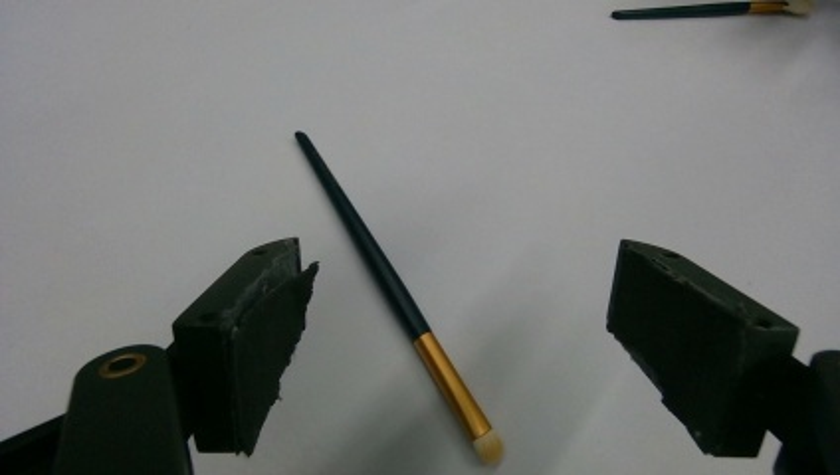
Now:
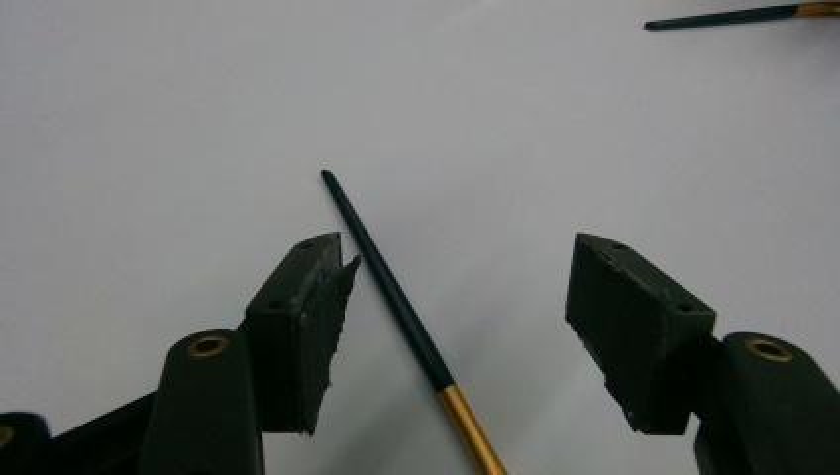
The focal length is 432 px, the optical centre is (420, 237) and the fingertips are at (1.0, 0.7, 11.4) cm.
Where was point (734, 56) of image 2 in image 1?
[695, 46]
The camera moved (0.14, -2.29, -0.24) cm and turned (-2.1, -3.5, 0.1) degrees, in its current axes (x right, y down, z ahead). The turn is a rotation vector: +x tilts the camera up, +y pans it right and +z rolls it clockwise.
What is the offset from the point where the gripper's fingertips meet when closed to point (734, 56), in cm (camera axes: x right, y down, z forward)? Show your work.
Match in image 1: (695, 46)
Lens distortion: small
Without the rotation = (695, 46) rotated by (2.1, 3.5, -0.1) degrees = (739, 17)
Disparity in y = 17 - 56 = -39 px
Pixels from centre = 17 - 237 = -220 px
Depth = (focal length * move down - pixels from centre * move ahead) / disparity = (432 * (-2.29) - (-220) * (-0.24)) / (-39) = (-989.28 - 52.8) / (-39) = -1042.08 / (-39) = 26.7 cm
Right of the camera ~ 19.6 cm
Down from the camera ~ -11.4 cm
Offset = (right, down, depth) - fingertips = (19.6, -11.4, 26.7) - (1.0, 0.7, 11.4) = (18.6, -12.1, 15.3) cm
Between the fingers? no
